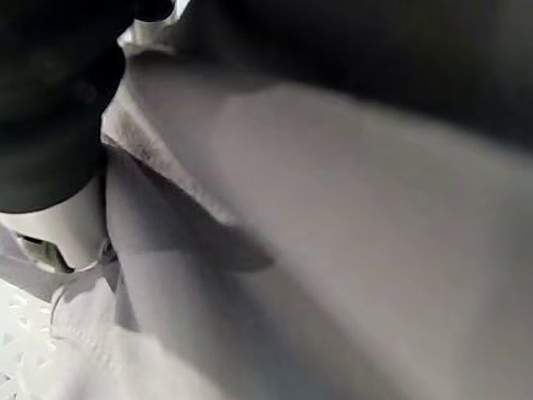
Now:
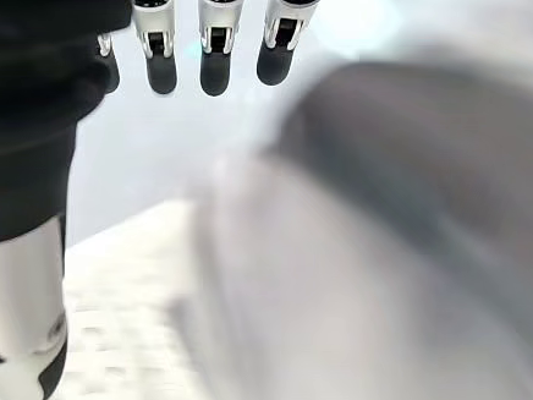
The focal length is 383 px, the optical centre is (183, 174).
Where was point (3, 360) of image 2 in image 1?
on the gripper
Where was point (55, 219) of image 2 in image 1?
on the gripper
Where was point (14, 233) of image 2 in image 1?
on the gripper
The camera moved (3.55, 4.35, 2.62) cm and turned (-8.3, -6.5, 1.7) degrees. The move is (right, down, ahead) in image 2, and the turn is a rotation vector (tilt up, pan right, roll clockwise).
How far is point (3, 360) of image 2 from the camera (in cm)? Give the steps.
Same point in image 1: it moves with the camera, so can't triangulate
Depth ≈ 7.1 cm
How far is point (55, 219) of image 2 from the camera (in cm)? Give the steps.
Same point in image 1: it moves with the camera, so can't triangulate
Depth ≈ 7.0 cm
